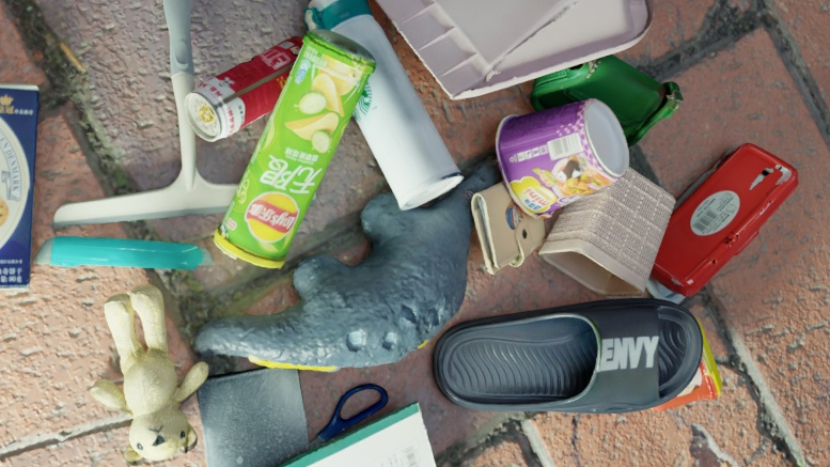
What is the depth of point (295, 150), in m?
0.864
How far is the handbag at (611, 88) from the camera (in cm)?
101.8
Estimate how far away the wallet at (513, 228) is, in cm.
98.7
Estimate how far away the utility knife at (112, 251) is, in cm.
90.5
